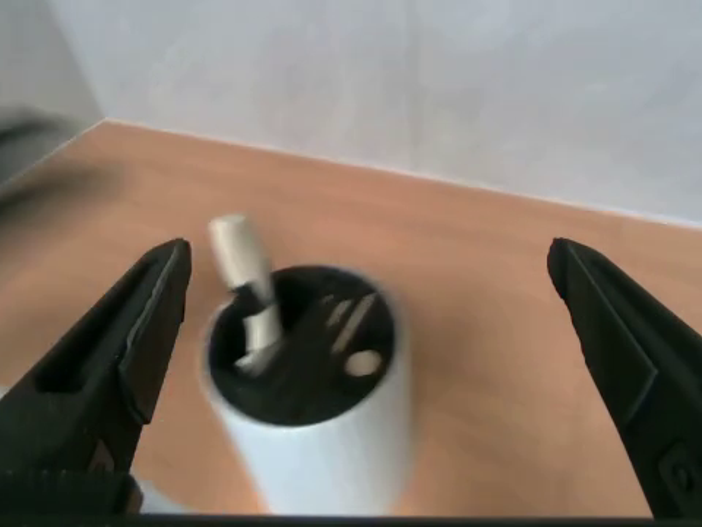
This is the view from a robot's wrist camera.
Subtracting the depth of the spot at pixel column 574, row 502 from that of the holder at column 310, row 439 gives -12.9 cm.
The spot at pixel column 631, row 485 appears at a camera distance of 44.4 cm.
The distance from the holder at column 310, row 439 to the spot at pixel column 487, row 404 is 27.2 cm.
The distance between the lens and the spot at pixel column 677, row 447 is 7.9 cm.
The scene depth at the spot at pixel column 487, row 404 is 51.7 cm.
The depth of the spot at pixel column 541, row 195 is 74.5 cm.
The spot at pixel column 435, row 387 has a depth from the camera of 53.7 cm.
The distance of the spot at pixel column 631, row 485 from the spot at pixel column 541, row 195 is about 43.3 cm.
